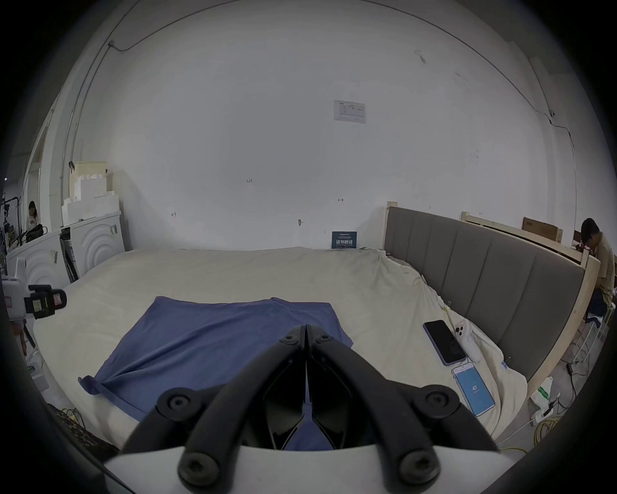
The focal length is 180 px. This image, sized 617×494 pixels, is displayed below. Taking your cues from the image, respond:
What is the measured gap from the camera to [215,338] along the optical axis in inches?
16.16

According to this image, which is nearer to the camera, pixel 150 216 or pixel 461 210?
pixel 150 216

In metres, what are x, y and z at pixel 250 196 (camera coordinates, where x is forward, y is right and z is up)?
(1.154, -0.394, 0.341)

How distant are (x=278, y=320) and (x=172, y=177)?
133.6 centimetres

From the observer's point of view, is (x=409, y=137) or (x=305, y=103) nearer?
(x=305, y=103)

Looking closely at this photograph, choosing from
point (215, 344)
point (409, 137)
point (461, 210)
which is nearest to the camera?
point (215, 344)

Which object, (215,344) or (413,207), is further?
(413,207)

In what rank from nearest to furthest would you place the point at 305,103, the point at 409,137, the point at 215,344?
the point at 215,344
the point at 305,103
the point at 409,137

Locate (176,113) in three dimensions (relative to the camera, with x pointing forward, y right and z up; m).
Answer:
(0.913, -1.034, 1.048)

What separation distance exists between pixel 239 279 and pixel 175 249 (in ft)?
2.645

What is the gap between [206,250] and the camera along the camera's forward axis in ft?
3.800

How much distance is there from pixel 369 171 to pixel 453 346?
44.18 inches

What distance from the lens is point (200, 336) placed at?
0.407m

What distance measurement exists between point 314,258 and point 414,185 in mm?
930

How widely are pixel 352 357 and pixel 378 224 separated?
1289 millimetres

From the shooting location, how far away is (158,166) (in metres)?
1.029

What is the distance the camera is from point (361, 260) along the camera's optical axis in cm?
97.6

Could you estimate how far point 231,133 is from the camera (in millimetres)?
1018

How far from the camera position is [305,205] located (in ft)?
3.911

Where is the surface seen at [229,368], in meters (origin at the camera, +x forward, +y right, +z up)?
(0.332, -0.182, -0.275)

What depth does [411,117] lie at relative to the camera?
1.011 m

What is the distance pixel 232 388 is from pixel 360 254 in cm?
110.7

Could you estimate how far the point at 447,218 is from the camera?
1.895 ft
